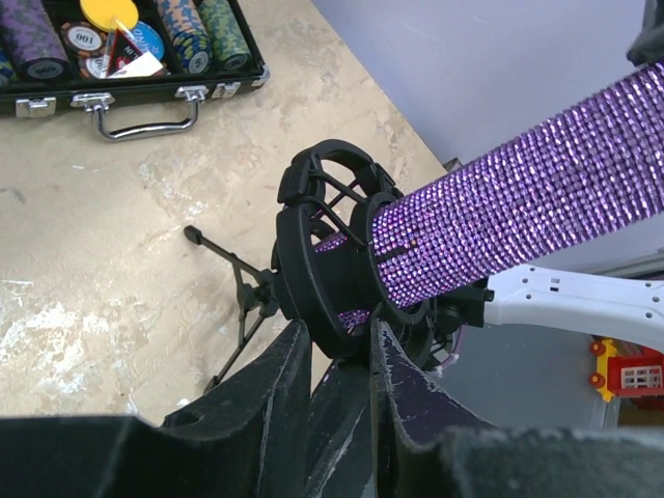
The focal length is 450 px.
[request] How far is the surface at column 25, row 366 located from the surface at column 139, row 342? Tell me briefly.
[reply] Close to 8.4 cm.
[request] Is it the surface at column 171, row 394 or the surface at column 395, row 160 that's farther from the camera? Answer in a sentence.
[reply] That's the surface at column 395, row 160.
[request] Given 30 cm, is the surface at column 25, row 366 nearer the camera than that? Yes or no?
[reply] No
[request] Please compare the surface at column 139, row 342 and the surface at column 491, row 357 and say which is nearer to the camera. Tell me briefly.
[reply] the surface at column 139, row 342
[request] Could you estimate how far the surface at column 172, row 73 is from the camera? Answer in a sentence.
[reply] Its depth is about 48.7 cm.
